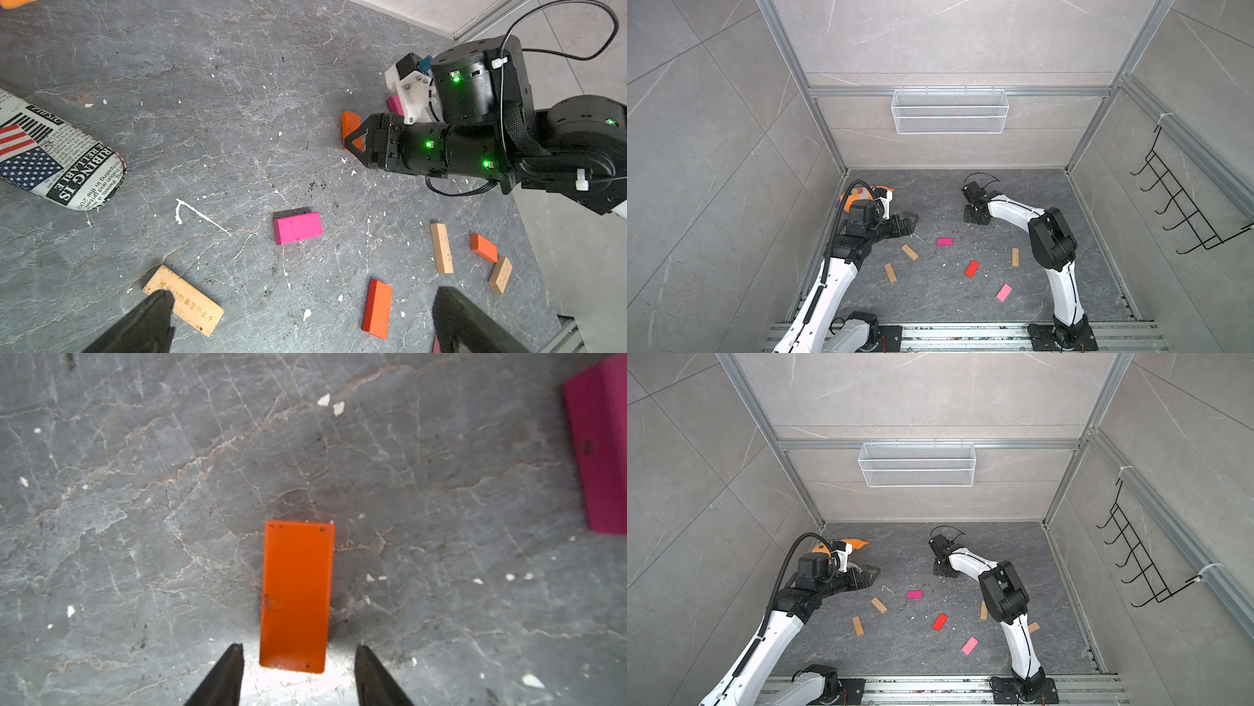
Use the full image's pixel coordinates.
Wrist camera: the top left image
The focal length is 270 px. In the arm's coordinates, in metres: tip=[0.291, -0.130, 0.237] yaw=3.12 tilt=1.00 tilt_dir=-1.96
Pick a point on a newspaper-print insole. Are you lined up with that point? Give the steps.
Newspaper-print insole: pixel (14, 140)
Spot straight below the gripper: (200, 296)
Offset right in the image ≈ -0.162 m
Offset up in the image ≈ 0.106 m
Image right, in the arm's axes = (cos(yaw), sin(yaw)) = (cos(3.12), sin(3.12)) = (-1.000, 0.022)
Image up, in the arm's axes = (-sin(yaw), cos(yaw)) = (-0.022, -1.000)
Move = offset right × image right + offset up × image up = -0.162 × (-1.000, 0.022) + 0.106 × (-0.022, -1.000) = (0.160, -0.110) m
Goal = tip + move = (0.291, -0.130) + (0.160, -0.110) = (0.451, -0.240) m
Length of the move = √(0.160² + (-0.110)²) = 0.194 m
Lined up (within 0.02 m)? 0.194 ≥ 0.02, so no
